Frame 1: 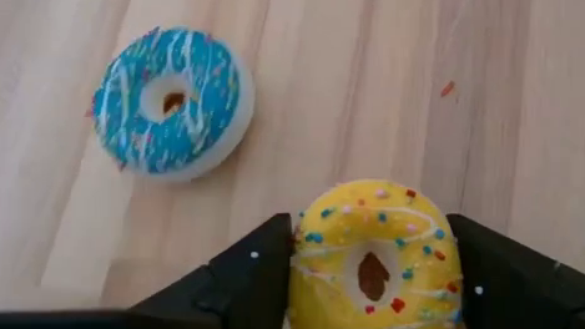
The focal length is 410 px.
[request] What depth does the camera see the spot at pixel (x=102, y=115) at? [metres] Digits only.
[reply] 0.120
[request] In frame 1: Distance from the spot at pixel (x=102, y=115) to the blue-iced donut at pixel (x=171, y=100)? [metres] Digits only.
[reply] 0.019
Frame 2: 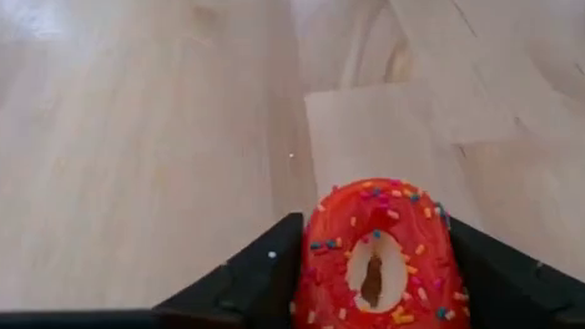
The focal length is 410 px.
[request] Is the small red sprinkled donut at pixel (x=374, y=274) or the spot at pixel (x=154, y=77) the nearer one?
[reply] small red sprinkled donut at pixel (x=374, y=274)
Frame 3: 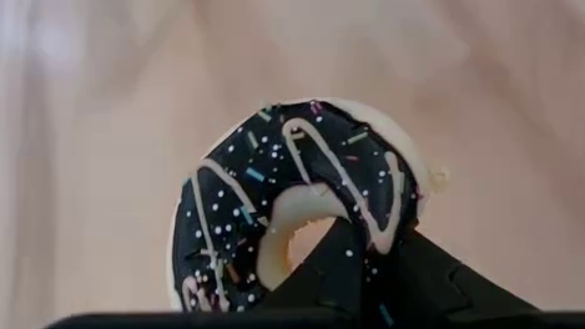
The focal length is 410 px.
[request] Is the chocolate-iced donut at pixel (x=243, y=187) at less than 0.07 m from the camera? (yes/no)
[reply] no
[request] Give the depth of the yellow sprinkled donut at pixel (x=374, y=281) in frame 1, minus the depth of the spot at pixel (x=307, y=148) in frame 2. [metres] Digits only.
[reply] -0.043
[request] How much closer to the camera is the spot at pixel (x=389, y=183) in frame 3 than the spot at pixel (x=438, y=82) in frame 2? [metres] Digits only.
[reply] 0.057
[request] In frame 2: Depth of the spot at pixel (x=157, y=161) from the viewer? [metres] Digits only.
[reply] 0.138
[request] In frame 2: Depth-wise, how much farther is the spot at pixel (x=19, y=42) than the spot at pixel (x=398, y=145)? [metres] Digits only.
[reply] 0.064
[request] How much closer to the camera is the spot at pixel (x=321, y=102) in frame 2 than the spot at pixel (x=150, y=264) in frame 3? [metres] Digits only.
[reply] 0.054
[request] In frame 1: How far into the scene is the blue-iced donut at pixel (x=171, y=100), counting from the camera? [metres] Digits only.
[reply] 0.120
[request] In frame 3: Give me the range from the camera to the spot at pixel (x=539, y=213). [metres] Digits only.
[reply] 0.150
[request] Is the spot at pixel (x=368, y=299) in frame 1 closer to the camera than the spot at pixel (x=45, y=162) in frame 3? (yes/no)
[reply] yes
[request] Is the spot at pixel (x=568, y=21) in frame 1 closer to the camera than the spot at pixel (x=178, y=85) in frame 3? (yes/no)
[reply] yes
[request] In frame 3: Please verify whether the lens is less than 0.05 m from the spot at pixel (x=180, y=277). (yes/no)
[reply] no
